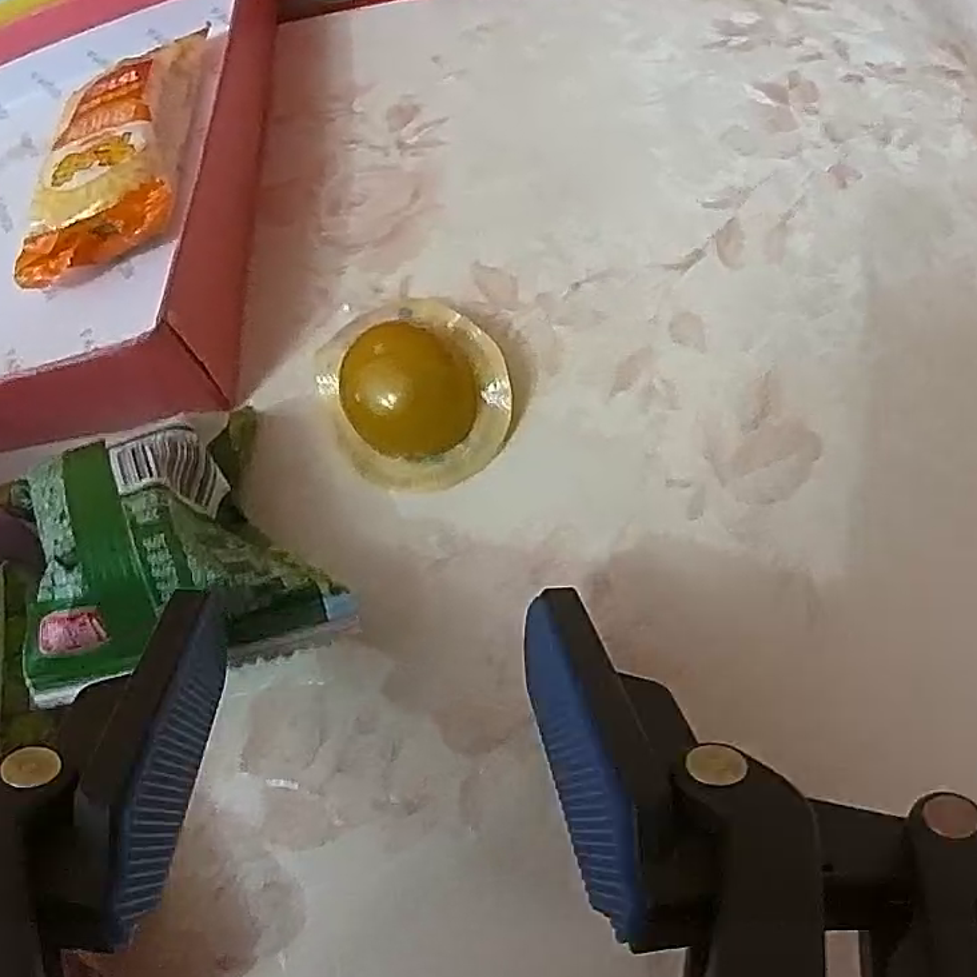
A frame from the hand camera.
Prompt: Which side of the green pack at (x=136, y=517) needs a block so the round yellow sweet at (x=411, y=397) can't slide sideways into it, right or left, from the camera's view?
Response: Right.

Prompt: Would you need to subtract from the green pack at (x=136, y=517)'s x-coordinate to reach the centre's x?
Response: No.

